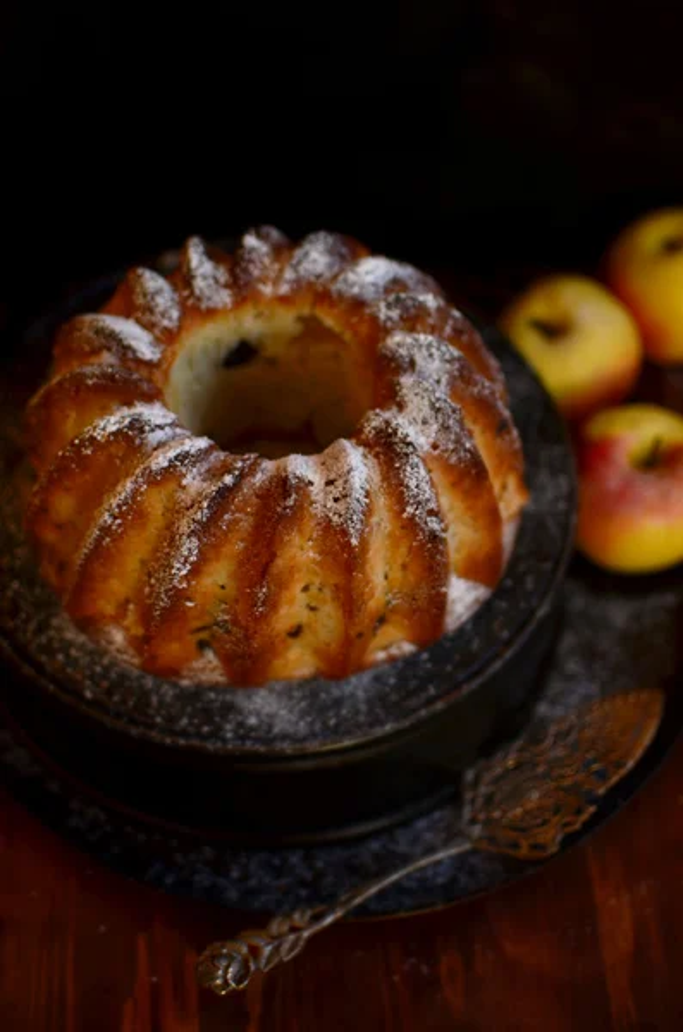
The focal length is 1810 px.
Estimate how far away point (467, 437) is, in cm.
71.7
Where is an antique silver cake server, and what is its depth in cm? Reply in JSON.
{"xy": [492, 817], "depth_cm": 75.2}
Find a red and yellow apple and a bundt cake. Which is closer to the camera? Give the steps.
Red and yellow apple: at (577, 341), depth ≈ 87.3 cm
Bundt cake: at (270, 465), depth ≈ 70.3 cm
Depths: 70.3 < 87.3
Closer to the camera: bundt cake
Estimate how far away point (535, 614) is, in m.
0.74
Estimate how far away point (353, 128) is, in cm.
91.9
